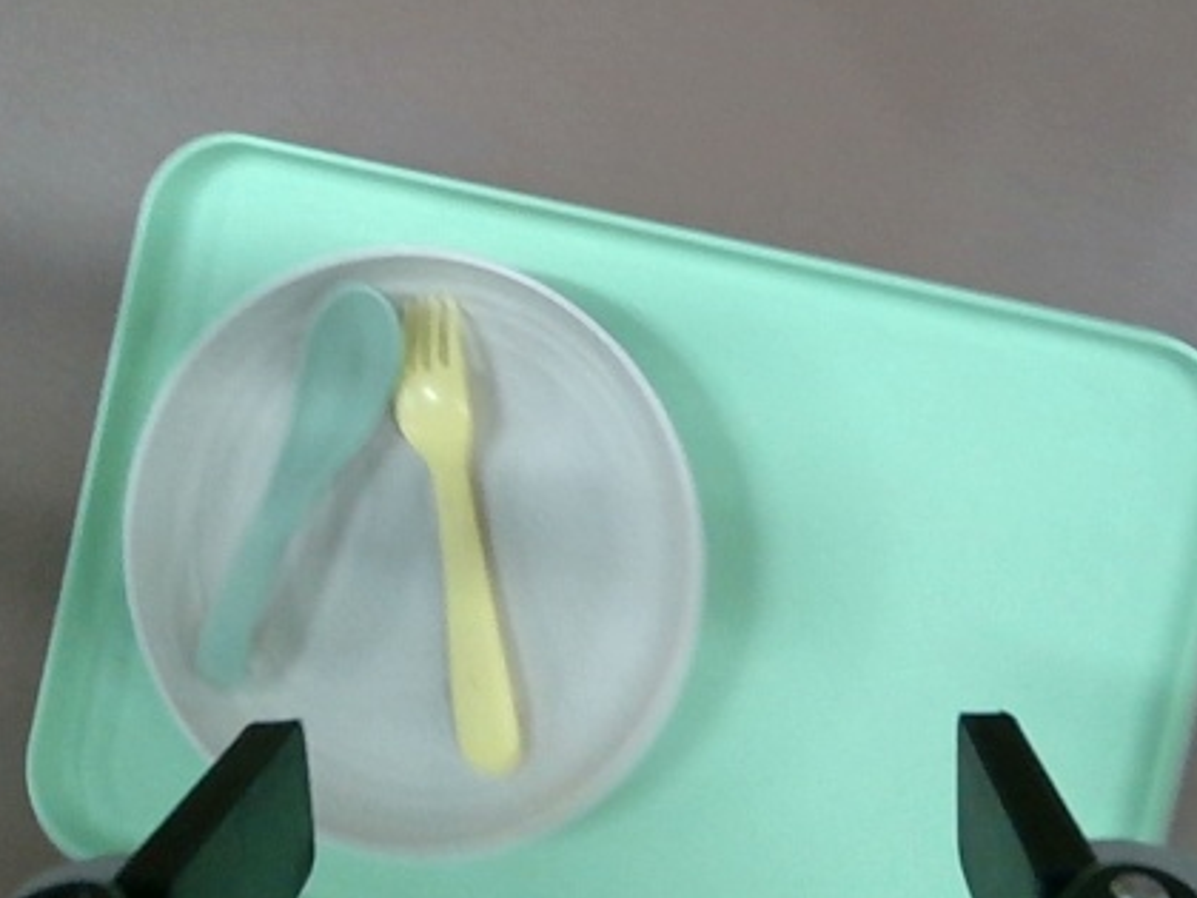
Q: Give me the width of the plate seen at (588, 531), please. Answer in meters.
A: 0.197 meters
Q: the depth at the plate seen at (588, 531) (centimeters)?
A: 36.7 centimeters
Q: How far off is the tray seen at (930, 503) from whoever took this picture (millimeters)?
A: 351 millimeters
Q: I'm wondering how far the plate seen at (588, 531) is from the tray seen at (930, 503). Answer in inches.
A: 4.4 inches
